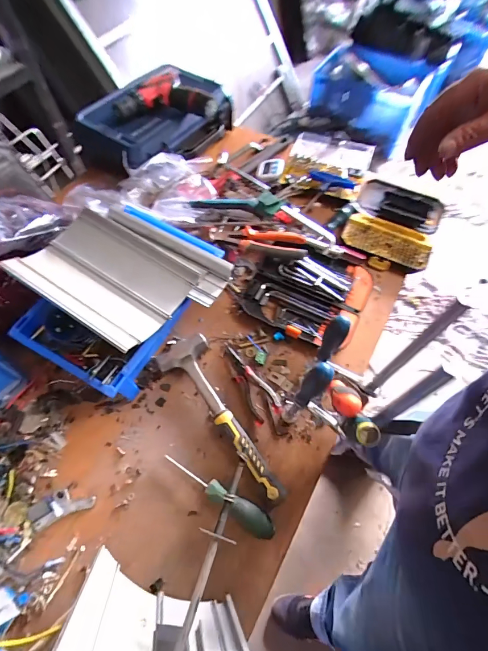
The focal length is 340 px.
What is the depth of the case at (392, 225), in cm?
75.5
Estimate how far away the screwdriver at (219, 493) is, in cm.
51.1
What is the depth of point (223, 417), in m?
0.535
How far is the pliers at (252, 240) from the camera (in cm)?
70.7
